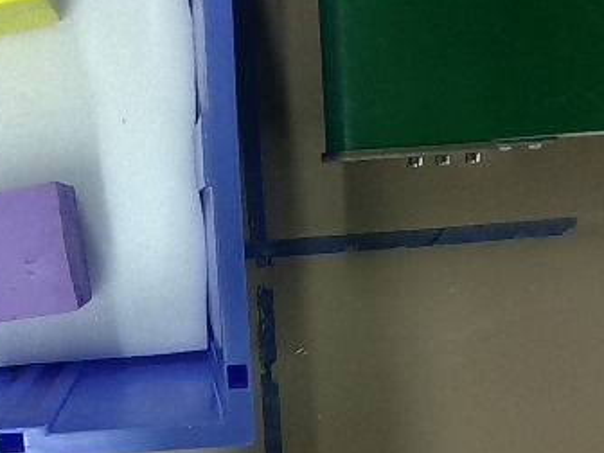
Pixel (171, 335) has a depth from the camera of 43.5 cm.
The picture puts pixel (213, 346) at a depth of 41.1 cm.
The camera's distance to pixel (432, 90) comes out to 41.0 cm.
